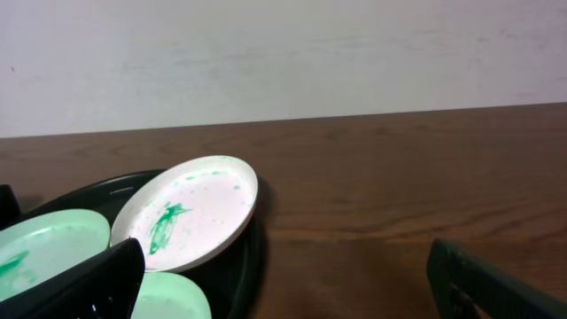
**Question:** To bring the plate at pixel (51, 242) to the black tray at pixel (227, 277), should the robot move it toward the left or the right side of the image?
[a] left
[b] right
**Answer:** b

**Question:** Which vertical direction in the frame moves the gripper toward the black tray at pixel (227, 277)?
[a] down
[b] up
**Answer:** a

